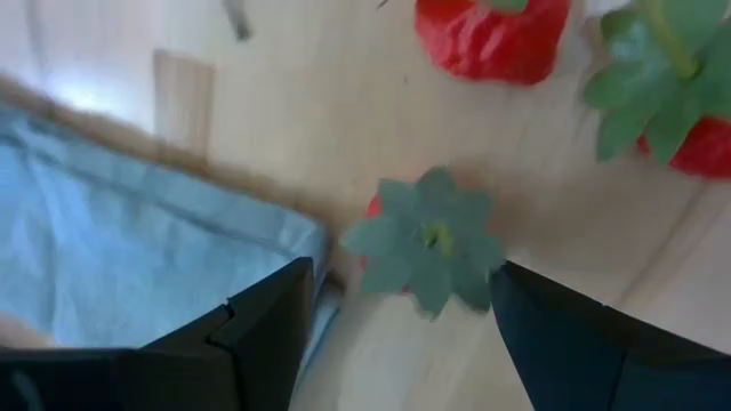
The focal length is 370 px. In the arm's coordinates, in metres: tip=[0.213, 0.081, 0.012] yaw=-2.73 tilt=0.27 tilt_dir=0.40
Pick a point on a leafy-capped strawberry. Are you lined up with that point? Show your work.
Leafy-capped strawberry: at (428, 239)
Spot straight below the gripper: (402, 273)
Gap right in the picture ~ 0.008 m
Gap up in the picture ~ 0.016 m
Picture right, in the arm's axes = (cos(yaw), sin(yaw)) = (cos(-2.73), sin(-2.73)) = (-0.916, -0.400)
Picture up, in the arm's axes = (-sin(yaw), cos(yaw)) = (0.400, -0.916)
Move = gap right * picture right + gap up * picture up = 0.008 * (-0.916, -0.400) + 0.016 * (0.400, -0.916) = (-0.001, -0.018) m
Target = tip + move = (0.213, 0.081) + (-0.001, -0.018) = (0.212, 0.063) m
Length of the move = sqrt((-0.001)**2 + (-0.018)**2) = 0.018 m
Lined up (within 0.02 m)? 0.018 < 0.02, so yes
